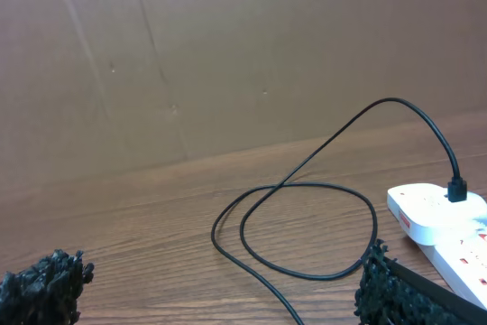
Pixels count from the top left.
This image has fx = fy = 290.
Prompt: what sideways move puts the gripper in line with the plug located at (457, 184)?
Response: right 21.5 cm

Prompt: Project the fingertip-to-plug located at (457, 184) vector onto the approach axis: how long is it?
Response: 16.5 cm

